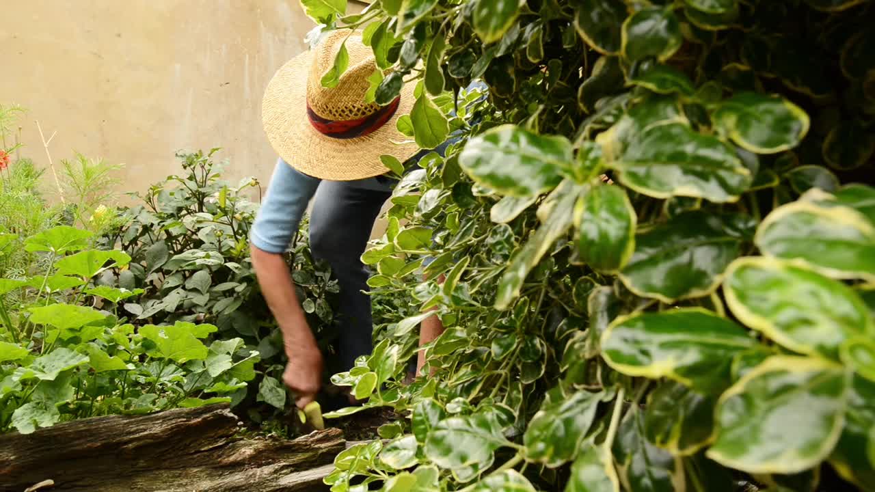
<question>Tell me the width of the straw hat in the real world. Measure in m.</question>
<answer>about 0.31m</answer>
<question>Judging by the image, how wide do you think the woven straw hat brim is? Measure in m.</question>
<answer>about 0.32m</answer>
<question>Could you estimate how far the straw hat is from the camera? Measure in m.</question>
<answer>about 1.39m</answer>
